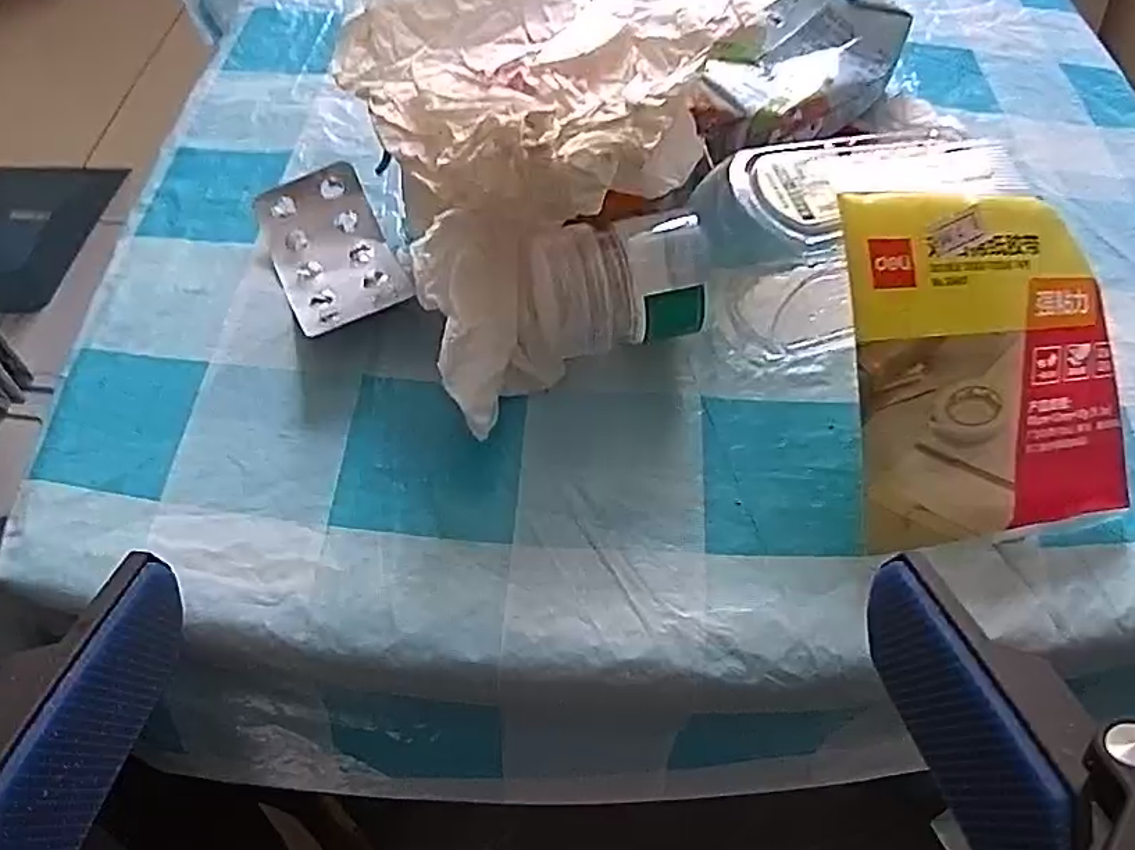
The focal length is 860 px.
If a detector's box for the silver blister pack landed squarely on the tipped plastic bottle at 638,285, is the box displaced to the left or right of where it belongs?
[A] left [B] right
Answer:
B
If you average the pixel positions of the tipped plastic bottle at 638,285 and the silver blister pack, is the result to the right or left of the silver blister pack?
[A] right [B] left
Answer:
A
